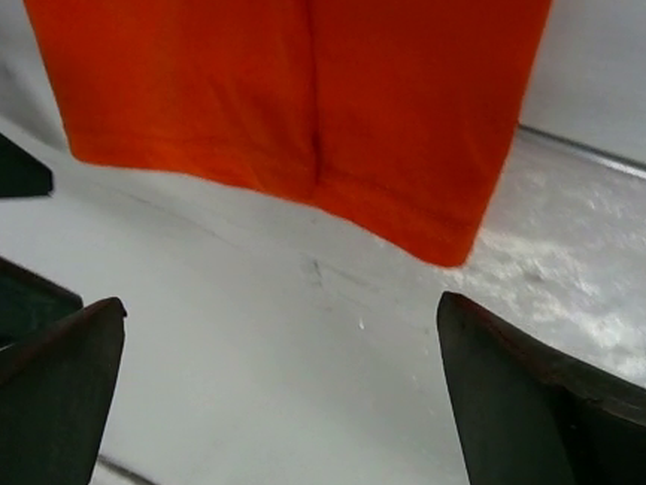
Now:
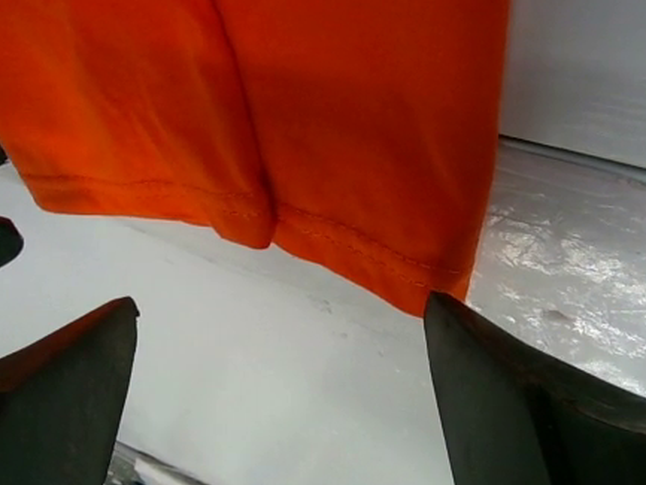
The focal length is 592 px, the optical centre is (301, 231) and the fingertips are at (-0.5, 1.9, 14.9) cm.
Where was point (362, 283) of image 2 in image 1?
[386, 235]
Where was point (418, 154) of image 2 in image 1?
[453, 131]
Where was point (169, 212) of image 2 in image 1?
[216, 170]
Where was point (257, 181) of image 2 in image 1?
[311, 145]
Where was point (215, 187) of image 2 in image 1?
[271, 146]
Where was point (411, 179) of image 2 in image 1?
[444, 151]
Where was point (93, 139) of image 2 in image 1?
[157, 98]
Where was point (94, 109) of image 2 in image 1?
[171, 72]
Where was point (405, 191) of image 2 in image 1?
[437, 161]
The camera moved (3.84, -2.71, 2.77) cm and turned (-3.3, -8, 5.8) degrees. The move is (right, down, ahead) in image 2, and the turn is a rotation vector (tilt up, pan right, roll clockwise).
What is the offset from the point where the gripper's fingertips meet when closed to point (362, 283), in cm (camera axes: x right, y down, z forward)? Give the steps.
Same point in image 1: (386, 235)
Lens distortion: small
Without the rotation = (386, 235) rotated by (3.3, 8, -5.8) degrees = (471, 187)
Disparity in x = 471 − 362 = 109 px
Pixels from centre = 471 − 301 = 170 px
Depth = (focal length × move right − pixels from centre × move ahead) / disparity = (592 × 3.84 − 170 × 2.77) / 109 = (2273.28 − 470.9) / 109 = 1802.38 / 109 = 16.5 cm
Right of the camera = (x − centre x) × depth / focal length = (362 − 301) × 16.5 / 592 = 1.7 cm
Down from the camera = (y − centre y) × depth / focal length = (283 − 231) × 16.5 / 592 = 1.4 cm
From the fingertips = (right, down, depth) − fingertips = (1.7, 1.4, 16.5) − (-0.5, 1.9, 14.9) = (2.2, -0.5, 1.6) cm
Would the fingertips close on that exact spot? maybe
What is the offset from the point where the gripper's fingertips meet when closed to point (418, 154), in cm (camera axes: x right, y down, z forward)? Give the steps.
Same point in image 1: (453, 131)
Lens distortion: small
Without the rotation = (453, 131) rotated by (3.3, 8, -5.8) degrees = (534, 70)
Disparity in x = 534 − 418 = 116 px
Pixels from centre = 534 − 301 = 233 px
Depth = (focal length × move right − pixels from centre × move ahead) / disparity = (592 × 3.84 − 233 × 2.77) / 116 = (2273.28 − 645.41) / 116 = 1627.87 / 116 = 14.0 cm
Right of the camera = (x − centre x) × depth / focal length = (418 − 301) × 14.0 / 592 = 2.8 cm
Down from the camera = (y − centre y) × depth / focal length = (154 − 231) × 14.0 / 592 = -1.8 cm
From the fingertips = (right, down, depth) − fingertips = (2.8, -1.8, 14.0) − (-0.5, 1.9, 14.9) = (3.3, -3.7, -0.9) cm
Would the fingertips close on that exact spot? no
